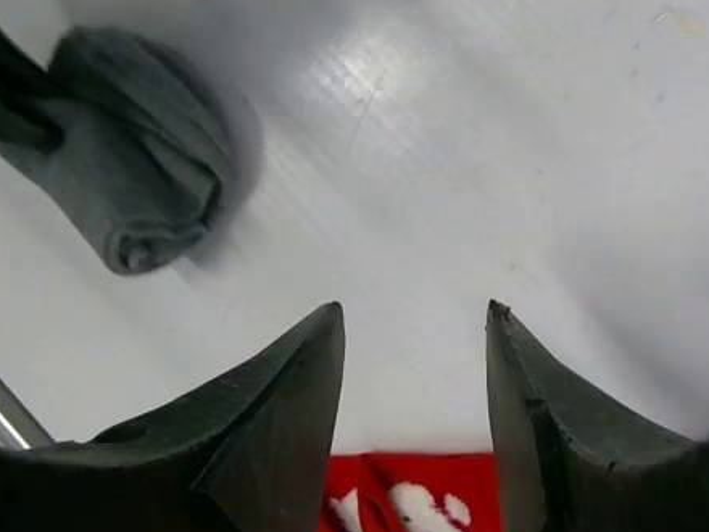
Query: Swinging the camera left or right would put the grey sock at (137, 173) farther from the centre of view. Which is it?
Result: right
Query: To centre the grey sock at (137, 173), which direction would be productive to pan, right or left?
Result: left
